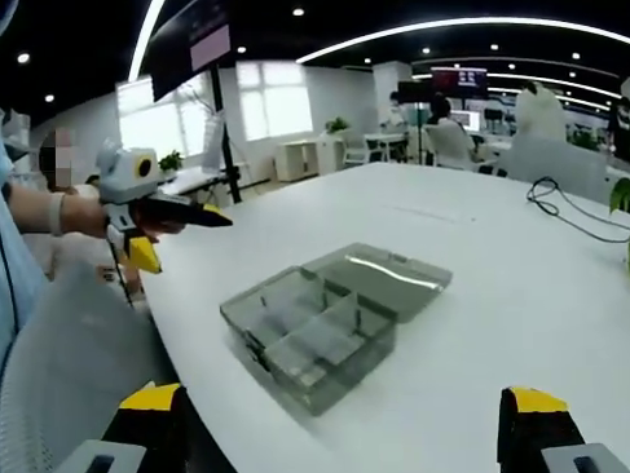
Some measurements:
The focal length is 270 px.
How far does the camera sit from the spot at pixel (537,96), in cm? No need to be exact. Its depth is about 143 cm.
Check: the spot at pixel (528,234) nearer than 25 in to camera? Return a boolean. true
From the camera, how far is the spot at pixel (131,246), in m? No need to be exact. The depth is 0.23 m.
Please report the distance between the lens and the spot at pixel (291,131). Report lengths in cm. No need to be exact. It's roughly 517 cm from the lens.
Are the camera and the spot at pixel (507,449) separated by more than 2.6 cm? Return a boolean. true
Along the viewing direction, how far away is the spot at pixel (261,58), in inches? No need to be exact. Maybe 177 in.
